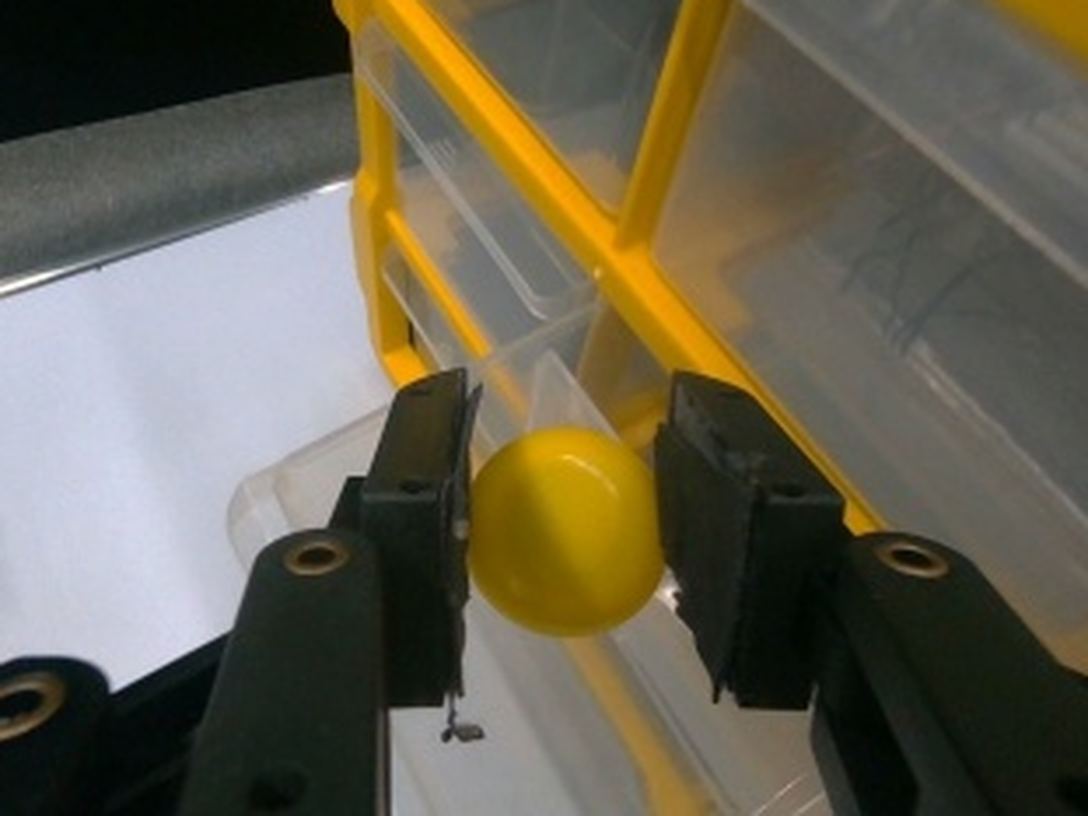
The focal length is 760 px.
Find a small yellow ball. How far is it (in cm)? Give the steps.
Location: (564, 530)
Opposite edges: (566, 425), (566, 635)
Apparent span = 635 - 425 = 210 px
True span ≈ 2.4 cm
Depth = focal length · true span / apparent span = 760 · 2.4 / 210 = 8.7 cm
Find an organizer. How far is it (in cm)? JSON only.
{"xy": [662, 306], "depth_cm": 16.3}
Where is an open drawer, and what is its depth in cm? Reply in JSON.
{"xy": [313, 485], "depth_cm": 15.5}
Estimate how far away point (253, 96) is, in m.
1.373
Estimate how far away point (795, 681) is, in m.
0.076
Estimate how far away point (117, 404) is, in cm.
37.9
